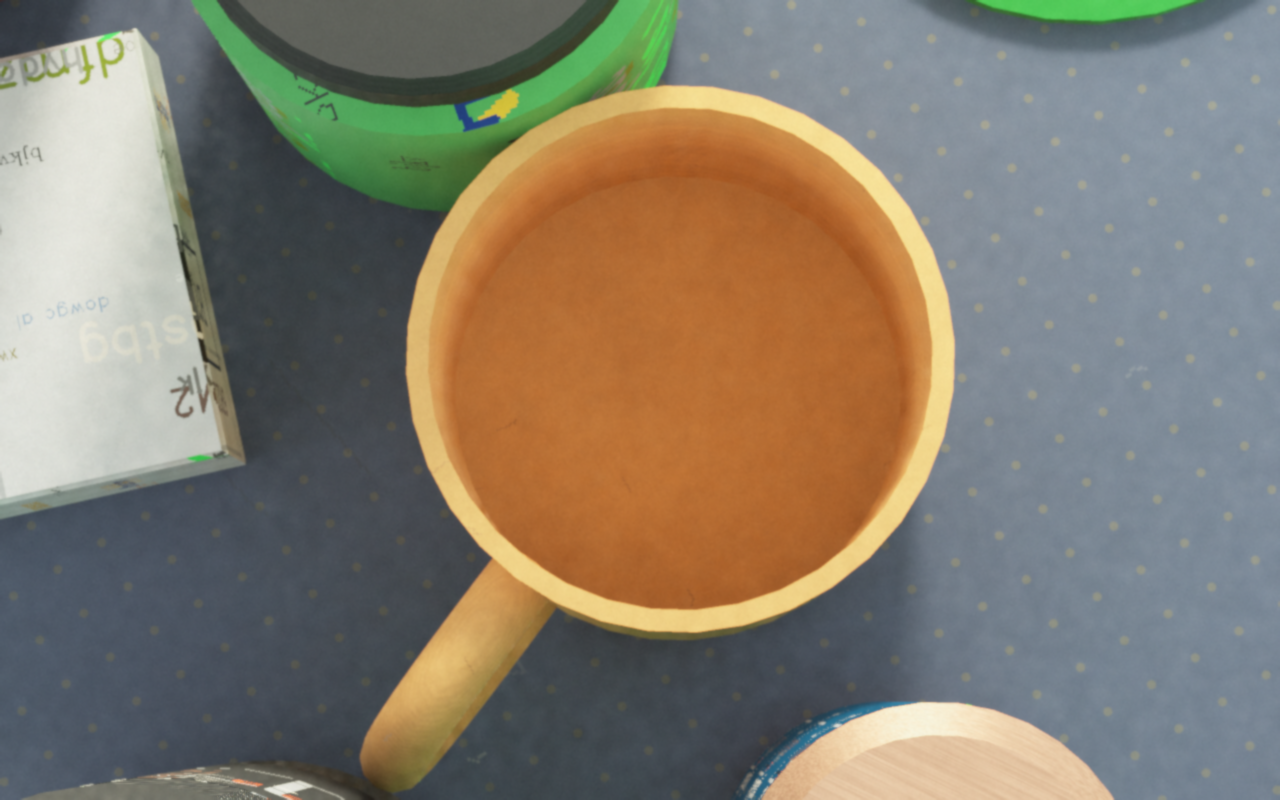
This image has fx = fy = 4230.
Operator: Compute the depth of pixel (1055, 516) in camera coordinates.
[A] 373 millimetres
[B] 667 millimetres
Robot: [B]
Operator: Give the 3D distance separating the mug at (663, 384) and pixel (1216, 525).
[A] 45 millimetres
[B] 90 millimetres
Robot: [B]
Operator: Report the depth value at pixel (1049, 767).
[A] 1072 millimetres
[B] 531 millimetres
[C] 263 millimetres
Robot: [B]
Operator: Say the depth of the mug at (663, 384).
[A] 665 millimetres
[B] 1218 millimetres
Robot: [A]
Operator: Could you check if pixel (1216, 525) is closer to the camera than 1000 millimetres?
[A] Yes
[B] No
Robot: [A]
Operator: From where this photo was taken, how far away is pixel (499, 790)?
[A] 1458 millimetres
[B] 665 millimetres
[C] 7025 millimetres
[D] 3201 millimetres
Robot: [B]
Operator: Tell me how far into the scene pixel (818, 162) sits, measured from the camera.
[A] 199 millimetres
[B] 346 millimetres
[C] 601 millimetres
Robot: [C]
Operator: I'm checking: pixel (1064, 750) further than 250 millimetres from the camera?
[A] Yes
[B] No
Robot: [A]
